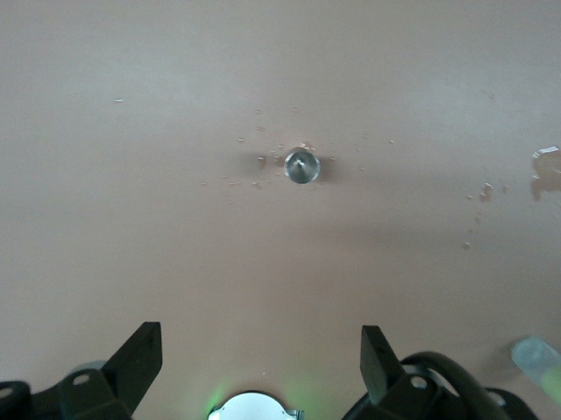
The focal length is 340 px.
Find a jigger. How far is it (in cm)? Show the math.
Position in the image: (302, 167)
Opposite edges: (289, 179), (314, 155)
Size in pixels = sqrt((314 - 289)**2 + (179 - 155)**2) = 35 px
Actual size ~ 5.3 cm
Depth = focal length * actual size / size in pixels = 340 * 5.3 / 35 = 51.5 cm
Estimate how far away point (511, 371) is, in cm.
70.5
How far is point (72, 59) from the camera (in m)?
0.547
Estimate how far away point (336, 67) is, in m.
0.553
